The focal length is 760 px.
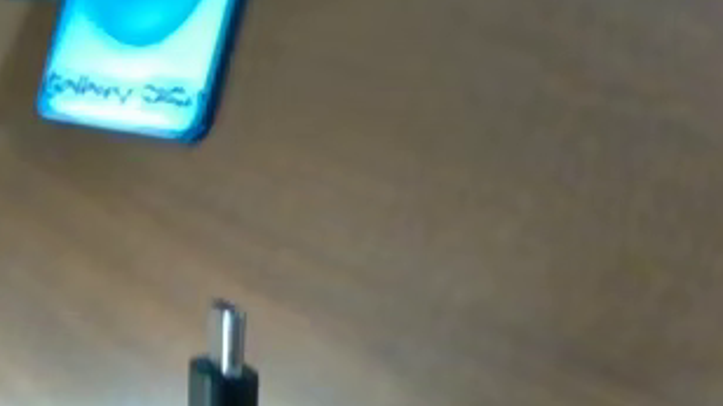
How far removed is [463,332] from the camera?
0.42 metres

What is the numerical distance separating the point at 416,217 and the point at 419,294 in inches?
1.89

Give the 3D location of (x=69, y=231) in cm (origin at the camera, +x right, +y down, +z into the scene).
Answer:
(-26.6, 2.4, 66.5)

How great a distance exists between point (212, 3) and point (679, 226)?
25.4 cm

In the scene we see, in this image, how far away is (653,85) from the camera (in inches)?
16.49

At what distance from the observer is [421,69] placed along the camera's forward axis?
0.51 m

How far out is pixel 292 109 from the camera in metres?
0.56

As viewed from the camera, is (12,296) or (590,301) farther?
(12,296)

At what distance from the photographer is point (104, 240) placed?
63.0 centimetres

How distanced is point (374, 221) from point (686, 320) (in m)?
0.18

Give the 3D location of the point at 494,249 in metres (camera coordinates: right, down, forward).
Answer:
(0.070, 0.026, 0.430)

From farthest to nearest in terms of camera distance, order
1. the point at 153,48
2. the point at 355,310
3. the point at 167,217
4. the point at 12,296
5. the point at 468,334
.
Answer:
the point at 12,296 → the point at 167,217 → the point at 355,310 → the point at 468,334 → the point at 153,48

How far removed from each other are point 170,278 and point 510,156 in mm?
267

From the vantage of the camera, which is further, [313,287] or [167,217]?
[167,217]

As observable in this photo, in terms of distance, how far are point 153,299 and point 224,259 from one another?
0.242ft

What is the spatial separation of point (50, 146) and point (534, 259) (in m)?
0.52

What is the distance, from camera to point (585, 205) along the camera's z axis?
16.25 inches

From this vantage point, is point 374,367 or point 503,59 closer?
point 374,367

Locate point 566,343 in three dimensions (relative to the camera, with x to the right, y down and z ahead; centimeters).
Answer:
(9.8, 7.0, 38.9)

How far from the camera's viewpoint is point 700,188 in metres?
0.39

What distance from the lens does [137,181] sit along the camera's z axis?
0.63m

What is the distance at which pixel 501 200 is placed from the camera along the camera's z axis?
439 millimetres

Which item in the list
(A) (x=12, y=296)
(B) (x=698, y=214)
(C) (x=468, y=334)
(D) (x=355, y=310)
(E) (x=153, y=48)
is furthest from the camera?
(A) (x=12, y=296)
